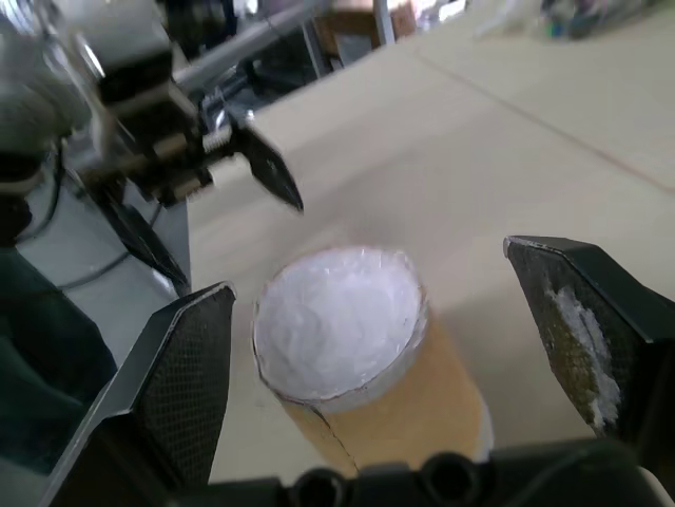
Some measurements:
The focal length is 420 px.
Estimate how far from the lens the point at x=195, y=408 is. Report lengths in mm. 74
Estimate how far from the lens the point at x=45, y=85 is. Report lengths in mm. 285
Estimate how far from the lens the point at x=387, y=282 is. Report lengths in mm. 114
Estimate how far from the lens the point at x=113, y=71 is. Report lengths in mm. 185
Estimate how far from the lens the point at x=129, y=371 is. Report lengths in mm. 65
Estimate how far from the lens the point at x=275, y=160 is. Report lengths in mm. 266
